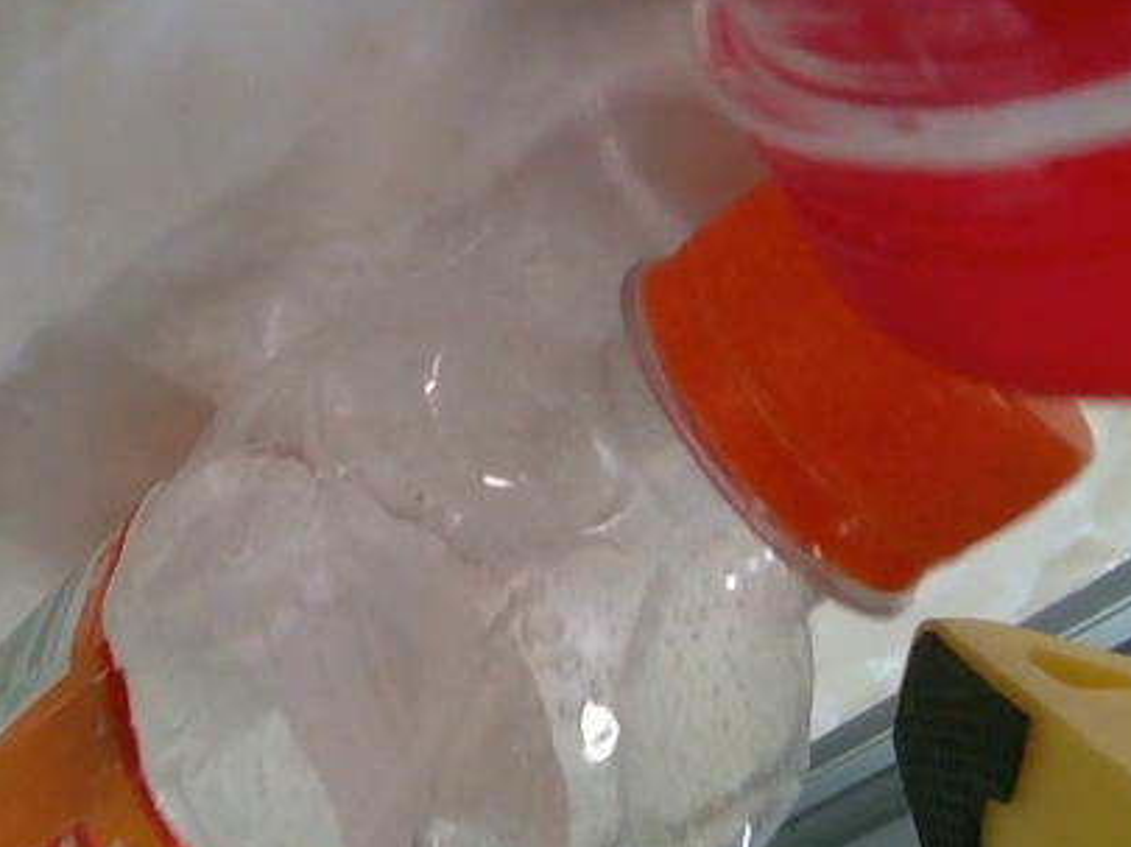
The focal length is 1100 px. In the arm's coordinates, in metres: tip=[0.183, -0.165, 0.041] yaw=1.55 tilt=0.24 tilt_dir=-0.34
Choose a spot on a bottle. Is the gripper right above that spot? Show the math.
Bottle: pixel (445, 647)
Going straight down, the gripper lands at: (432, 664)
Offset right in the picture ≈ 0.002 m
Offset up in the picture ≈ 0.006 m
Picture right, in the arm's axes = (cos(yaw), sin(yaw)) = (cos(1.55), sin(1.55)) = (0.021, 1.000)
Picture up, in the arm's axes = (-sin(yaw), cos(yaw)) = (-1.000, 0.021)
Move = offset right × picture right + offset up × picture up = 0.002 × (0.021, 1.000) + 0.006 × (-1.000, 0.021) = (-0.006, 0.002) m
New position = tip + move = (0.183, -0.165) + (-0.006, 0.002) = (0.177, -0.163) m
Length of the move = √((-0.006)² + 0.002²) = 0.006 m
Lined up (within 0.02 m)? 0.006 < 0.02, so yes
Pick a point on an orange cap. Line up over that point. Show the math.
Orange cap: pixel (883, 462)
Going straight down, the gripper lands at: (432, 664)
Offset right in the picture ≈ 0.029 m
Offset up in the picture ≈ 0.031 m
Picture right, in the arm's axes = (cos(yaw), sin(yaw)) = (cos(1.55), sin(1.55)) = (0.021, 1.000)
Picture up, in the arm's axes = (-sin(yaw), cos(yaw)) = (-1.000, 0.021)
Move = offset right × picture right + offset up × picture up = 0.029 × (0.021, 1.000) + 0.031 × (-1.000, 0.021) = (-0.030, 0.030) m
New position = tip + move = (0.183, -0.165) + (-0.030, 0.030) = (0.153, -0.135) m
Length of the move = √((-0.030)² + 0.030²) = 0.042 m
Lined up already (within 0.02 m)? 0.042 ≥ 0.02, so no
